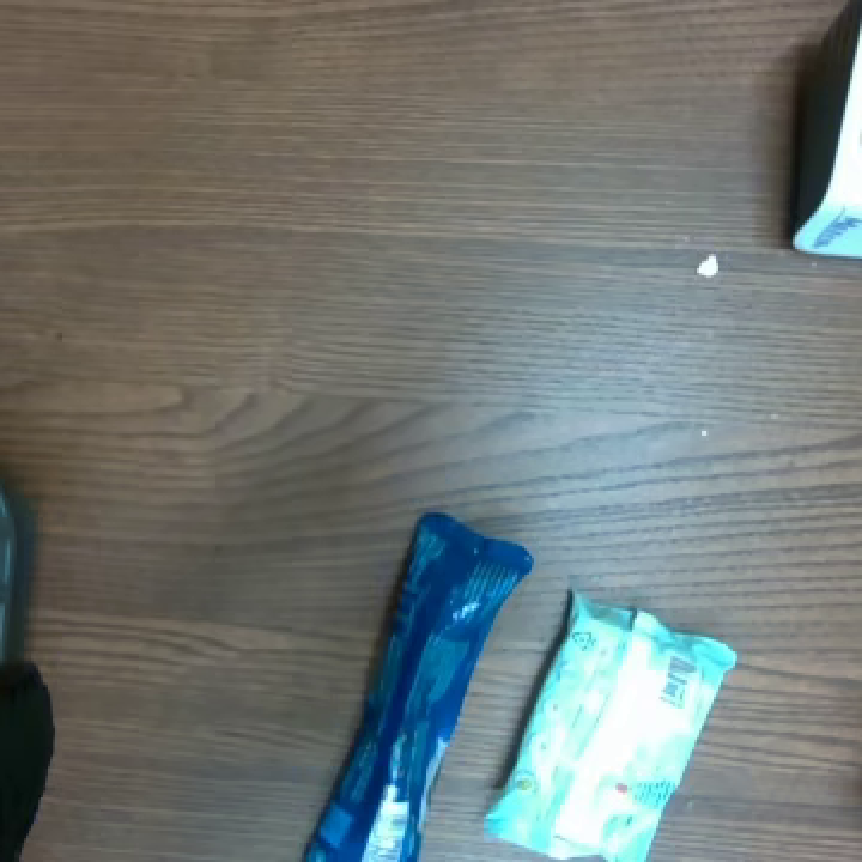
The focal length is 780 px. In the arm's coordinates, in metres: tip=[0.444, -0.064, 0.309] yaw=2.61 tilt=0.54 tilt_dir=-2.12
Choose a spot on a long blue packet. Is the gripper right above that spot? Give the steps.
Long blue packet: at (470, 571)
Spot straight below the gripper: (438, 551)
Offset right in the image ≈ 0.015 m
Offset up in the image ≈ -0.008 m
Image right, in the arm's axes = (cos(yaw), sin(yaw)) = (cos(2.61), sin(2.61)) = (-0.862, 0.507)
Image up, in the arm's axes = (-sin(yaw), cos(yaw)) = (-0.507, -0.862)
Move = offset right * image right + offset up * image up = 0.015 * (-0.862, 0.507) + (-0.008) * (-0.507, -0.862) = (-0.009, 0.015) m
Target = tip + move = (0.444, -0.064) + (-0.009, 0.015) = (0.435, -0.049) m
Length of the move = sqrt((-0.009)^2 + 0.015^2) = 0.017 m
Lined up (within 0.02 m)? 0.017 < 0.02, so yes
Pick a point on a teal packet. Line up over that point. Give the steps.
Teal packet: at (633, 681)
Spot straight below the gripper: (438, 551)
Offset right in the image ≈ 0.094 m
Offset up in the image ≈ -0.061 m
Image right, in the arm's axes = (cos(yaw), sin(yaw)) = (cos(2.61), sin(2.61)) = (-0.862, 0.507)
Image up, in the arm's axes = (-sin(yaw), cos(yaw)) = (-0.507, -0.862)
Move = offset right * image right + offset up * image up = 0.094 * (-0.862, 0.507) + (-0.061) * (-0.507, -0.862) = (-0.050, 0.100) m
Target = tip + move = (0.444, -0.064) + (-0.050, 0.100) = (0.394, 0.036) m
Length of the move = sqrt((-0.050)^2 + 0.100^2) = 0.112 m
Lined up already (within 0.02 m)? 0.112 >= 0.02, so no
